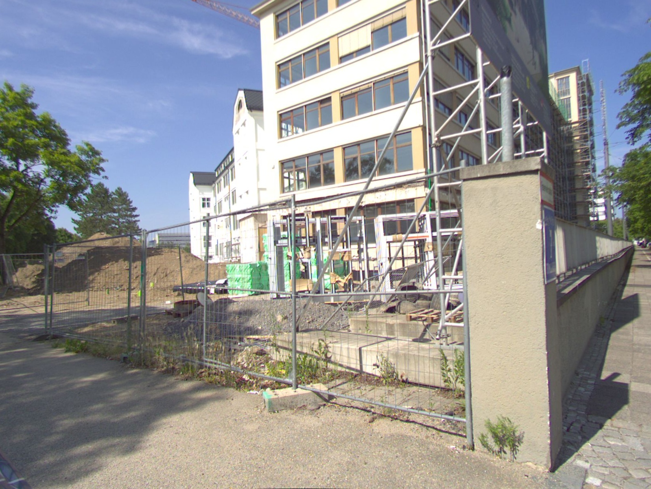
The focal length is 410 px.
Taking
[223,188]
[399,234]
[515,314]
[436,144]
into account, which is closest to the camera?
[436,144]

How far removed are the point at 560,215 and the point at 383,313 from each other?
23.8ft

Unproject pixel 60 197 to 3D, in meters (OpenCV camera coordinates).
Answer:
(-14.34, -2.45, 21.27)

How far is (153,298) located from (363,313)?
11298 millimetres

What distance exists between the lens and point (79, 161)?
24.2 meters

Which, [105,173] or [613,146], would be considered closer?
[105,173]

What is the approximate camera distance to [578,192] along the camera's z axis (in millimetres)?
65267

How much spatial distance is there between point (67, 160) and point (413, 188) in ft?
65.8

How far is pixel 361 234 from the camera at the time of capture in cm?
1168

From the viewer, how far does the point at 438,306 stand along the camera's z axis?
689 cm

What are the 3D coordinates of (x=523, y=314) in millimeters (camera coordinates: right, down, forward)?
(3243, 1117, 6837)

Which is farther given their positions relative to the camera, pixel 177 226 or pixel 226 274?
pixel 226 274

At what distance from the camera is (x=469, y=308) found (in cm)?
790

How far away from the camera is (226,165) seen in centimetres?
7171

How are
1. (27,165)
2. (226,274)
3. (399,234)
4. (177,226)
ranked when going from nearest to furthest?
(177,226) < (399,234) < (226,274) < (27,165)

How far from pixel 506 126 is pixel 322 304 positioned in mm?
6738

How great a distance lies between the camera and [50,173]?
826 inches

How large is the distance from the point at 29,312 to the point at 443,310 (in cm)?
1465

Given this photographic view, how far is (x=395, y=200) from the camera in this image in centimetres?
2558

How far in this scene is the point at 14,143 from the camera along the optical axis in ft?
67.3

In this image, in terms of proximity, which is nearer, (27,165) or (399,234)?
(399,234)

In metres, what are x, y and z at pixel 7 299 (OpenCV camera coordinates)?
(-16.02, 2.68, 19.65)

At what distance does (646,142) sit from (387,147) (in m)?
23.7
